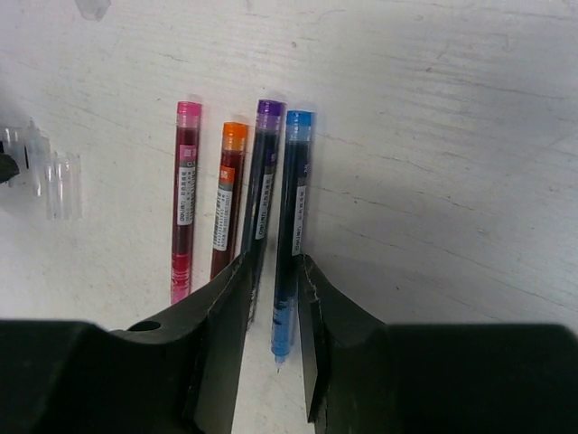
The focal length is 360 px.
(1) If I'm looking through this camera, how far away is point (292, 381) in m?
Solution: around 0.178 meters
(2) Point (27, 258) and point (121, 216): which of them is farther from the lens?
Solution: point (27, 258)
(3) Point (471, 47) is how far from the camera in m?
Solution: around 0.105 meters
